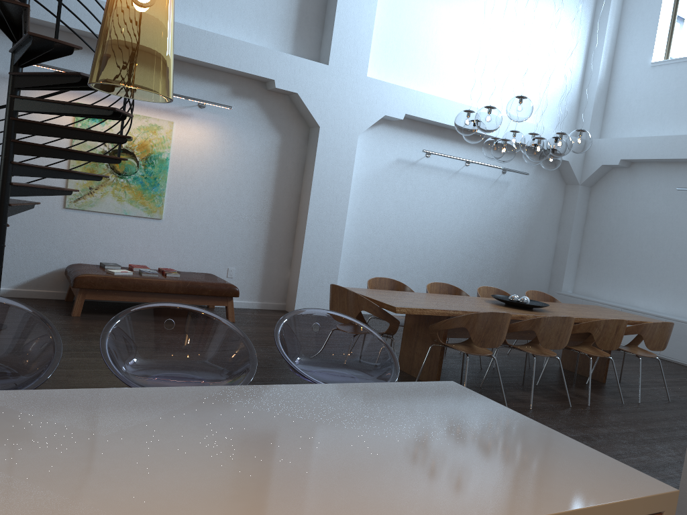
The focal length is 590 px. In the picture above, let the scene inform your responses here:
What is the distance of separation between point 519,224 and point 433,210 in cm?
189

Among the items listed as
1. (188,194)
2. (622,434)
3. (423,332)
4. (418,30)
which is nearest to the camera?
(622,434)

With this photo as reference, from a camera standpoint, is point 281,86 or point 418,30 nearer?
point 281,86

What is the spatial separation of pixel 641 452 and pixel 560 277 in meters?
6.55

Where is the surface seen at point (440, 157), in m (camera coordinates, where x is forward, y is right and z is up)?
(9.30, 1.51, 1.56)

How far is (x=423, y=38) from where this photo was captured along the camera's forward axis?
8.85 metres

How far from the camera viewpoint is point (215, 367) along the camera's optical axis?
2.19m

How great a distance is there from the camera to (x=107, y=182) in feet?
22.9

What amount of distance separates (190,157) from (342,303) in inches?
136

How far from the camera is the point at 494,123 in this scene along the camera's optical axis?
5.19 metres

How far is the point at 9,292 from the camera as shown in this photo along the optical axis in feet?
21.7

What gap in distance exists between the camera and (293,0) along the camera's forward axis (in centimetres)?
779

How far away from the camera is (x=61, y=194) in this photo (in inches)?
235

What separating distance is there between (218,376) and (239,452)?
798mm

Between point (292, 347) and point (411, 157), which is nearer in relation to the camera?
point (292, 347)

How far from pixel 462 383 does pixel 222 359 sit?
3.93 meters

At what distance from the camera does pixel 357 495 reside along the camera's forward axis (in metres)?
1.24

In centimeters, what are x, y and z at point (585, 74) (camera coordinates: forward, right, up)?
(1060, 431, 326)

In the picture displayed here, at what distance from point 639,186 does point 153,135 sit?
7.67 m

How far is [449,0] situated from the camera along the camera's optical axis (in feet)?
29.5

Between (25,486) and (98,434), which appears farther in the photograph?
(98,434)

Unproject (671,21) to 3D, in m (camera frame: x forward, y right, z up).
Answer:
(9.92, 5.47, 3.94)

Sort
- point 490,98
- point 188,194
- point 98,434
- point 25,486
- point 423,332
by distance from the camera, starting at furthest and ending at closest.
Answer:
point 490,98, point 188,194, point 423,332, point 98,434, point 25,486
